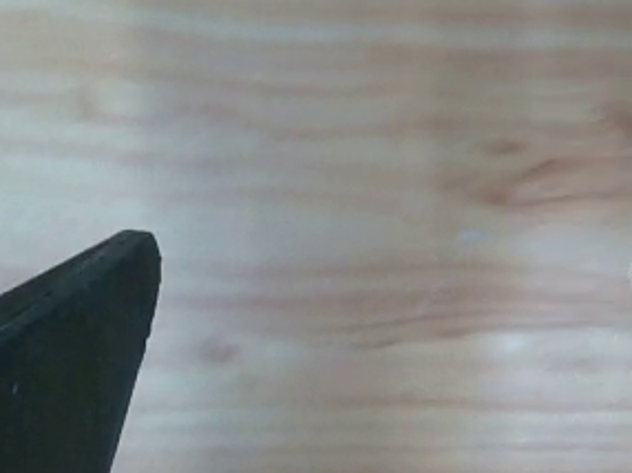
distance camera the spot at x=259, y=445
~277 mm
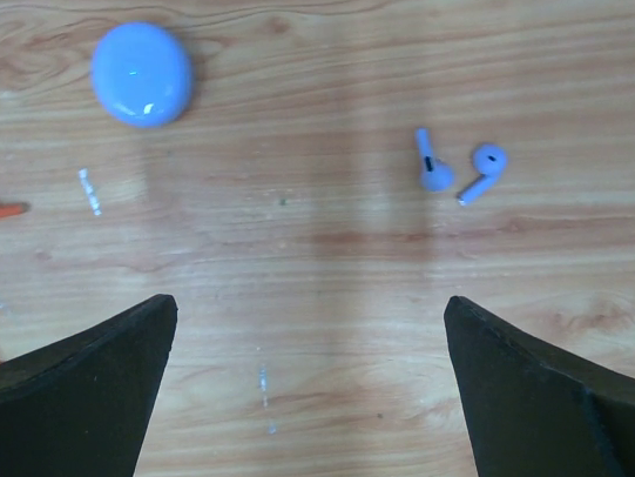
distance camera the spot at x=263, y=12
~233 mm
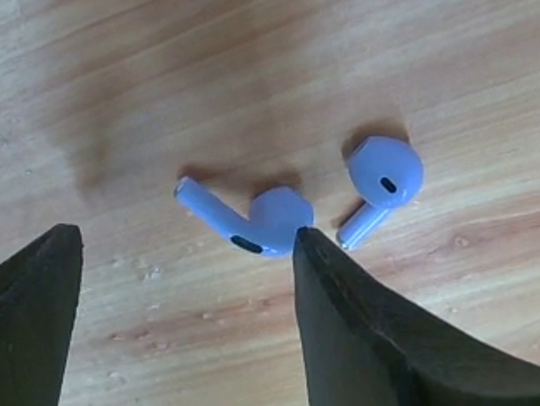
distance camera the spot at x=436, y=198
~167 mm
